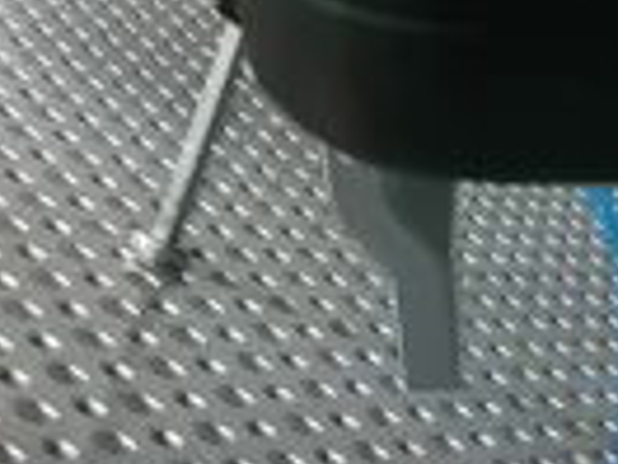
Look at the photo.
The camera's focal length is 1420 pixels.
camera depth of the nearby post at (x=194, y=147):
0.428 m
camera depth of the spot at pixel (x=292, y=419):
0.393 m
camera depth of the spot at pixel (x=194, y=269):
0.444 m
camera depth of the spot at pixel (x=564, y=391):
0.458 m
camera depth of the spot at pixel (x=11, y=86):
0.514 m
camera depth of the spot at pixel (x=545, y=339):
0.487 m
